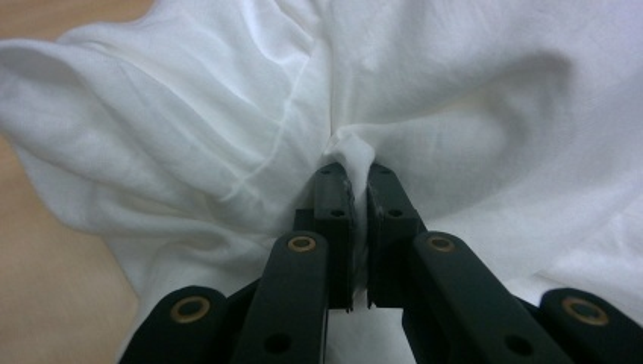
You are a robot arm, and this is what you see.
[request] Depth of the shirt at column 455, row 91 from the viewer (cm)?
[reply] 12.4 centimeters
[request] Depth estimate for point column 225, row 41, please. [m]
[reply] 0.158 meters
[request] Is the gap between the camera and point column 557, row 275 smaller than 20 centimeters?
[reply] Yes
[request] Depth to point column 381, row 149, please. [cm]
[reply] 12.1 centimeters
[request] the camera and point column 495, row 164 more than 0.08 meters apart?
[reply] Yes
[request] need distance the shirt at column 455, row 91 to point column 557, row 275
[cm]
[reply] 8.1 centimeters
